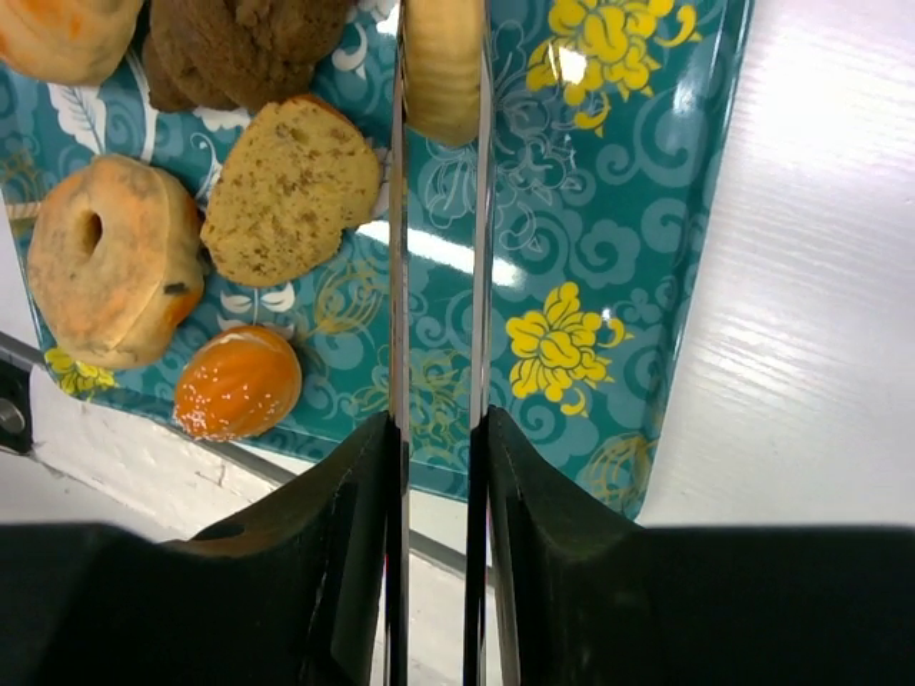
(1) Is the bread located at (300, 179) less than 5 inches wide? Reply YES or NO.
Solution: YES
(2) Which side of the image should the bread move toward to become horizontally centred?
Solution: right
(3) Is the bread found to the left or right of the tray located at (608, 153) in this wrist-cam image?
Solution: left
